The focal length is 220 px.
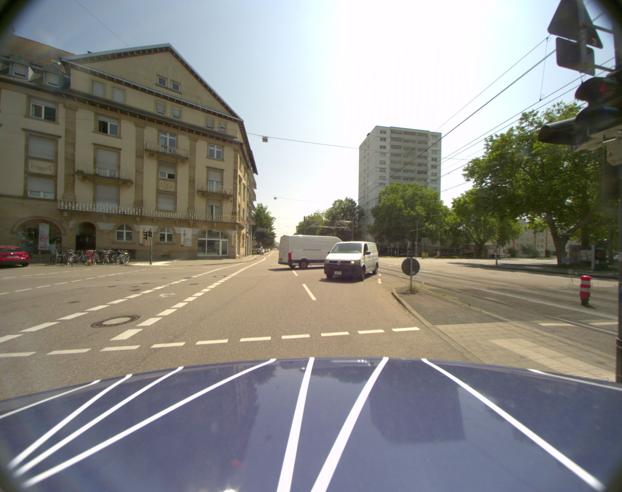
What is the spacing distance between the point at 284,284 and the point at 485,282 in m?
10.7

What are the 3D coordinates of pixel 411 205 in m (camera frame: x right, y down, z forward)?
(26.67, -11.43, 58.63)

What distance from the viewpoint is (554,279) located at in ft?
48.3

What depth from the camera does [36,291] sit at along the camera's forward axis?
27.9ft

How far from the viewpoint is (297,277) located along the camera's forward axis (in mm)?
12501

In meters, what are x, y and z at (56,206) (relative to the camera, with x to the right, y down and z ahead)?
(-23.60, -3.87, 20.12)

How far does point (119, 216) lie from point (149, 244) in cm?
378

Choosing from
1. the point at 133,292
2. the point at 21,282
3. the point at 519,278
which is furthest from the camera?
the point at 519,278

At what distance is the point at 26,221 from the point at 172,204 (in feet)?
36.4

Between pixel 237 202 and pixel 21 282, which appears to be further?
pixel 237 202

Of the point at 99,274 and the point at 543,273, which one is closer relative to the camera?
the point at 99,274

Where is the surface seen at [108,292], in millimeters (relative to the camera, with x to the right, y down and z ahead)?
(-7720, 1674, 8259)

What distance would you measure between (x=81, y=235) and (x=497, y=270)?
139 ft

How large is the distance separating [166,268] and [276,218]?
4601 cm

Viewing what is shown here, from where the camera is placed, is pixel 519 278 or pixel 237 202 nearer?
pixel 519 278

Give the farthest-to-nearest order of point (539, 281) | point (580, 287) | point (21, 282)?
point (539, 281) → point (21, 282) → point (580, 287)

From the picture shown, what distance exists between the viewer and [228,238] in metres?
28.6

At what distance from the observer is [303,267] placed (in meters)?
16.0

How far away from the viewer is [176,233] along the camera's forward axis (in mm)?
25302

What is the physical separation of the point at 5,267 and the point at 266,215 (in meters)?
47.6

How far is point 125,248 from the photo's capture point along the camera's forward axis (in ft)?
74.8

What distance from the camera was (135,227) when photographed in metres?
23.3

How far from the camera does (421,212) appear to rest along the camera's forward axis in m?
55.9
